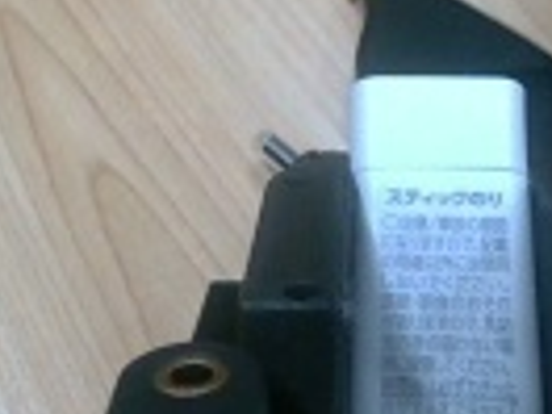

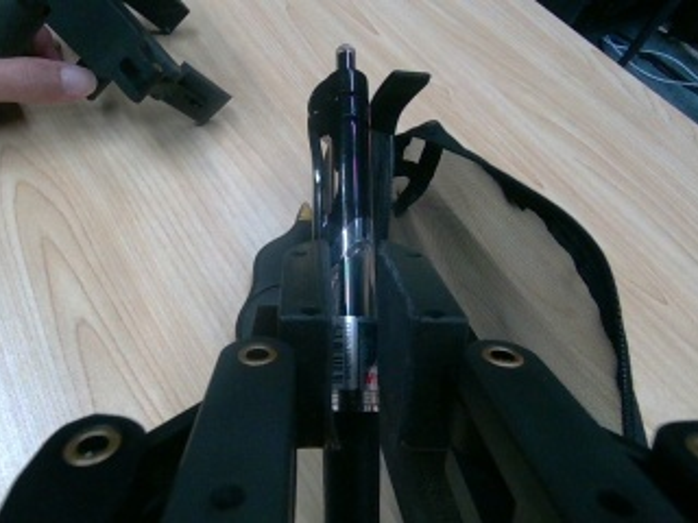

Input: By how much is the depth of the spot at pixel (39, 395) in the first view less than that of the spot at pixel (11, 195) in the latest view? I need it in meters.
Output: 0.054
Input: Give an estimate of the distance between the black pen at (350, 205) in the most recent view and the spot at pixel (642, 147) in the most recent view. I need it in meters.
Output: 0.343
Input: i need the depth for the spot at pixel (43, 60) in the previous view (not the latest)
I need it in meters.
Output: 0.209
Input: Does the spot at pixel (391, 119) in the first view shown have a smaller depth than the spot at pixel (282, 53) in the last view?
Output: yep
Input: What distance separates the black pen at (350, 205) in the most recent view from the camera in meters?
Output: 0.127
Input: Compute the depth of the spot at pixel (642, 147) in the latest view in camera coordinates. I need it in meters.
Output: 0.379
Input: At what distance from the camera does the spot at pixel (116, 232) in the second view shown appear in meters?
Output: 0.229
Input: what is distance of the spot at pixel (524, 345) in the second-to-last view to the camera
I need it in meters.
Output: 0.092
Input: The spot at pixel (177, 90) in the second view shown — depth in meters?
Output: 0.242
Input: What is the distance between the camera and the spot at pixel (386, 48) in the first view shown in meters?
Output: 0.198
